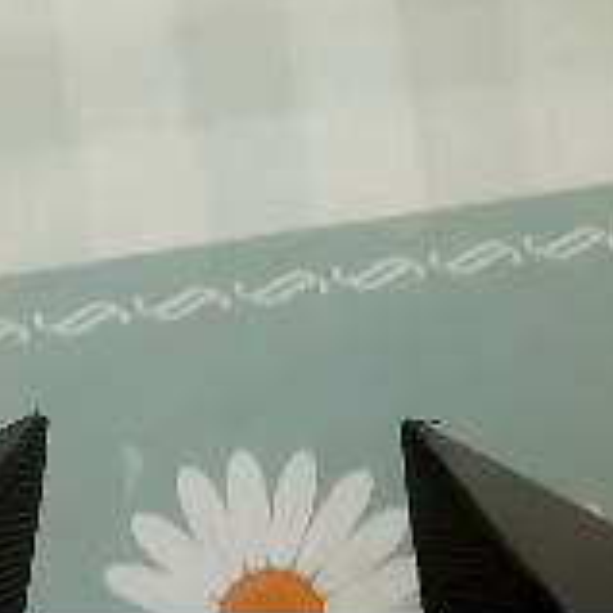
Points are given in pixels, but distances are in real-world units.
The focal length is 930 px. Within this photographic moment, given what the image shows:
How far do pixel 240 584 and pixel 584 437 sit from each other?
13.6 cm

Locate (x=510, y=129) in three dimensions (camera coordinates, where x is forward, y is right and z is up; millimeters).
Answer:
(342, 74, 64)

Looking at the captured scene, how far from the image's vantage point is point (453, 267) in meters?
0.339

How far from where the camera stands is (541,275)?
0.344 m

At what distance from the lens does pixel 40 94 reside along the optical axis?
0.316 metres

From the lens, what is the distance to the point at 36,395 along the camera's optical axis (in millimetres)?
317

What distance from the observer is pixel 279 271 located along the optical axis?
12.97 inches

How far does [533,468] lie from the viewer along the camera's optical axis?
34.5cm

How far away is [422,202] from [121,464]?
14.2cm

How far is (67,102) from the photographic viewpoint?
31.7 cm

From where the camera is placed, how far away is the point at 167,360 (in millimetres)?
323

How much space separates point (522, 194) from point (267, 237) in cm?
9.4

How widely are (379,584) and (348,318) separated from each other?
96 millimetres

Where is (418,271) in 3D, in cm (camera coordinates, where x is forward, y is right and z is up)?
(33.7, 4.0, 1.2)

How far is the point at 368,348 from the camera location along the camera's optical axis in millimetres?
334

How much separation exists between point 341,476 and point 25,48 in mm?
187

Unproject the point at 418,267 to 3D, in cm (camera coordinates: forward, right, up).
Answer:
(33.7, 4.0, 1.4)
